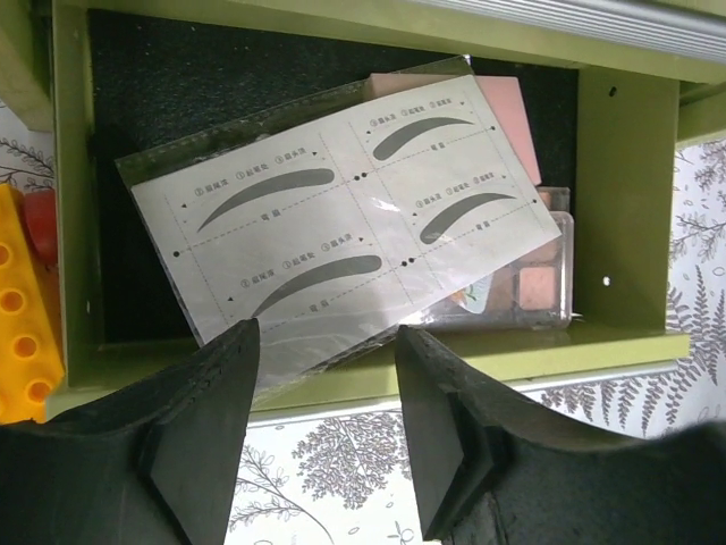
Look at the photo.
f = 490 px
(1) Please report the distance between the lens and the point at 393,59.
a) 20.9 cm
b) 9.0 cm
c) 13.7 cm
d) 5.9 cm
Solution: a
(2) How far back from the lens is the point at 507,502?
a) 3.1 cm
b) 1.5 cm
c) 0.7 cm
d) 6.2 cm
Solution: d
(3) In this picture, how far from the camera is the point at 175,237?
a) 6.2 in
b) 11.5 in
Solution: a
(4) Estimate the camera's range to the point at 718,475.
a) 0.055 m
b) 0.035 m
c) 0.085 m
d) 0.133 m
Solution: b
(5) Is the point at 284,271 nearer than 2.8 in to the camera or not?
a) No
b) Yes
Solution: a
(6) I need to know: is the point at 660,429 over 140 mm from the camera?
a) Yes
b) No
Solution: a
